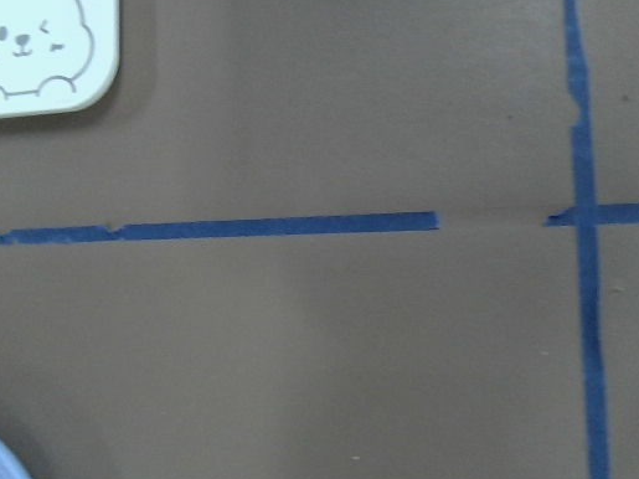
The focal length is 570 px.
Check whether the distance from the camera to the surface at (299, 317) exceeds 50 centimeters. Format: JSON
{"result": false}
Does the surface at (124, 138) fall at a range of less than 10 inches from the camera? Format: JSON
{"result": false}
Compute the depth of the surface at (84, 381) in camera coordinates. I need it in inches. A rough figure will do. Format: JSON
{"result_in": 14}
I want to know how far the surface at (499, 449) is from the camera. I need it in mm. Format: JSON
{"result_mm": 290}
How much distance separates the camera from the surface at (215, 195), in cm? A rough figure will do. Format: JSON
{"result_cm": 33}
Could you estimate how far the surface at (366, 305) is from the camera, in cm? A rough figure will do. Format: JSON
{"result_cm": 31}
